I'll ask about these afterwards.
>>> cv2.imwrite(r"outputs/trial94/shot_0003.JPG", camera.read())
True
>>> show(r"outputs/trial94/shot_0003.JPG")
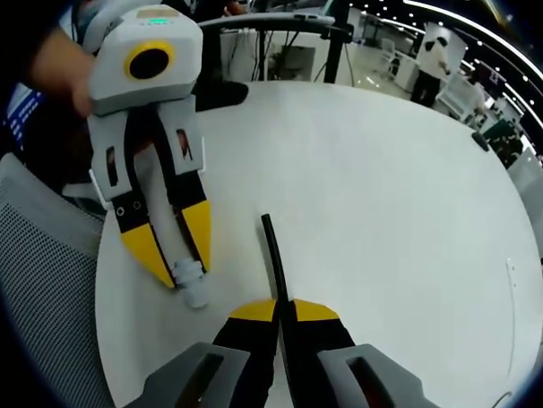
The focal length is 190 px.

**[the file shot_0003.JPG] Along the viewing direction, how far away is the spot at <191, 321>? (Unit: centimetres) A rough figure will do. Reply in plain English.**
11 centimeters, roughly.

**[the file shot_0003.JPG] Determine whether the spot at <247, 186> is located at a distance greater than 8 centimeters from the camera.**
yes

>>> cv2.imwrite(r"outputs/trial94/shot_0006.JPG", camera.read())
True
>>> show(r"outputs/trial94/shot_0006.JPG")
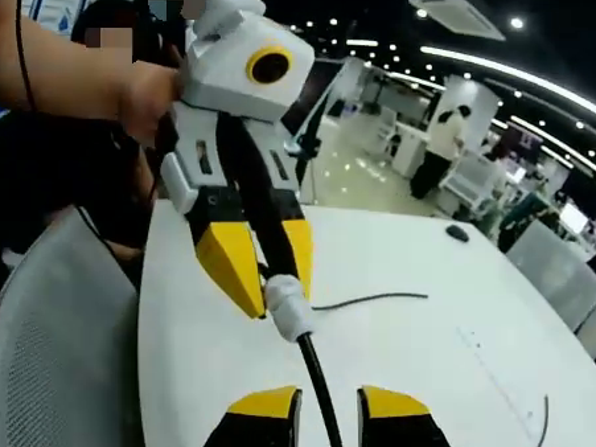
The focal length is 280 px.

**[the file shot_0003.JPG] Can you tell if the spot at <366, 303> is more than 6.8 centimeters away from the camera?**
yes

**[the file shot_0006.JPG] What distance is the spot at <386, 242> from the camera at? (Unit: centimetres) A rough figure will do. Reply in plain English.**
Depth: 71 centimeters.

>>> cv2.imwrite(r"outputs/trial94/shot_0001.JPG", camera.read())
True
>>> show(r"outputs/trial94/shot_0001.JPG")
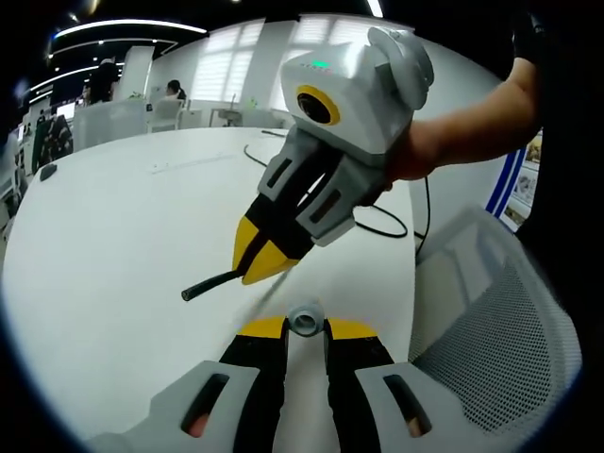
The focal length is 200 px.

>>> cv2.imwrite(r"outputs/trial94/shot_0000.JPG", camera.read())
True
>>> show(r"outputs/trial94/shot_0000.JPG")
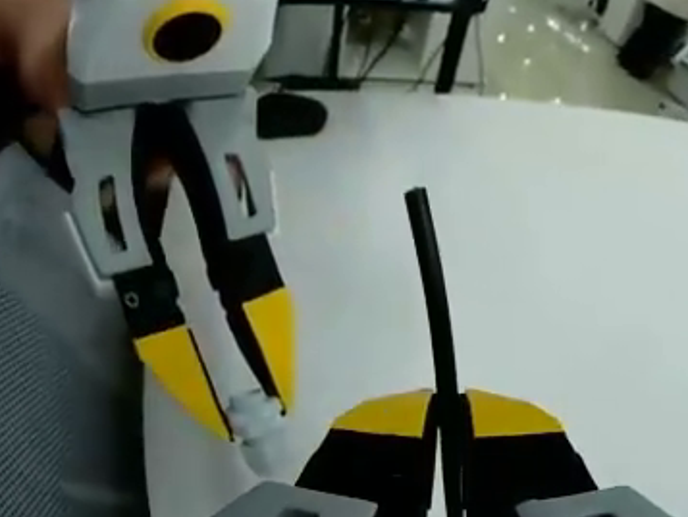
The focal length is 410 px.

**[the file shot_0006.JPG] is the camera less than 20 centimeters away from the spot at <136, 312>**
no

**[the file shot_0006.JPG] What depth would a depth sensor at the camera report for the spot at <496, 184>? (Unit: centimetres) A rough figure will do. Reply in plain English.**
252 centimeters.

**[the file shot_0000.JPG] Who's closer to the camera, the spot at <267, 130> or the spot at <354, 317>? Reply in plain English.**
The spot at <354, 317>, I think.

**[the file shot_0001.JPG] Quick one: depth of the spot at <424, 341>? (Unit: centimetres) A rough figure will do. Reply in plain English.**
19 centimeters.

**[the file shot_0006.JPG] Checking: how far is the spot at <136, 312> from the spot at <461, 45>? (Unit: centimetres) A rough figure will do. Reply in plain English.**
That's roughly 556 centimeters.

